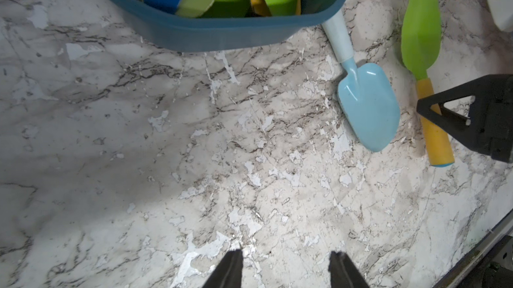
Operator: How far does the pale blue scoop-shaped shovel located at (x=369, y=105) sit from the gripper fingertips?
Robot: 19.1 cm.
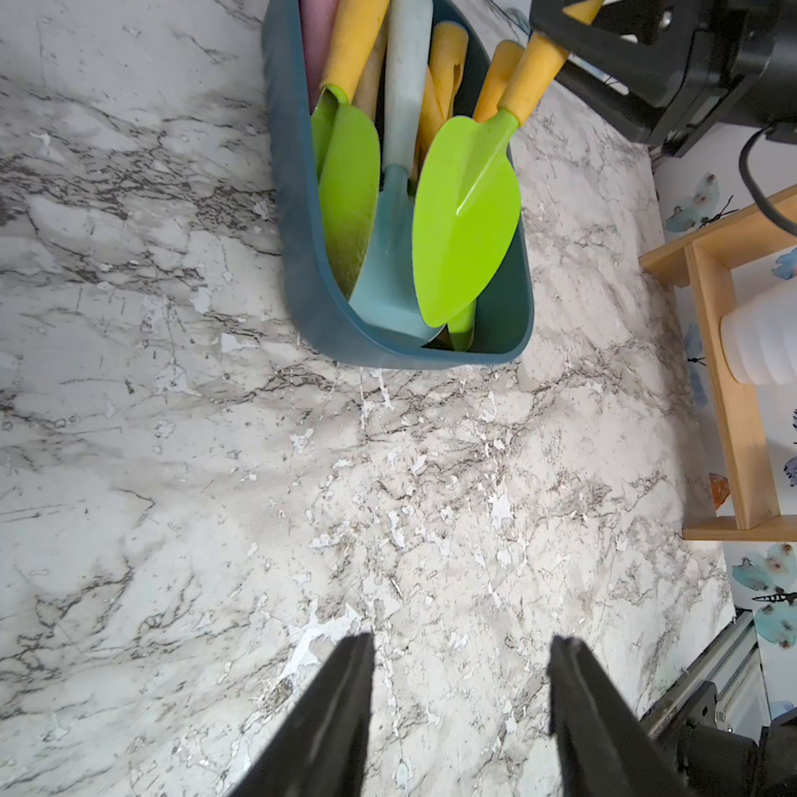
Operator: How far does the shovel located at (x=465, y=216) sit from the gripper fingertips?
Robot: 22.4 cm.
